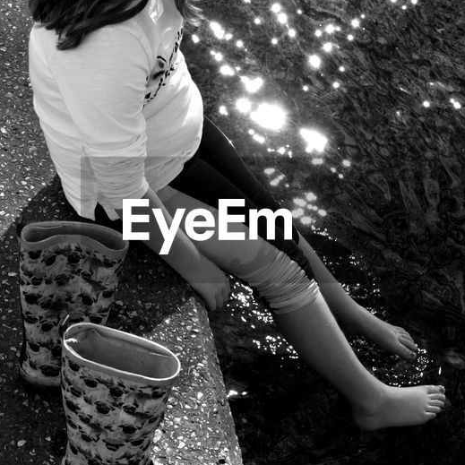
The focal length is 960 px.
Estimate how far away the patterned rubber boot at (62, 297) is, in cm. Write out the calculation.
Edges: (58, 221), (58, 387)
True size ≈ 35.4 cm
Apparent size = 387 − 221 = 166 px
Distance = focal length × true size ÷ apparent size = 960 × 35.4 ÷ 166 = 204.7 cm
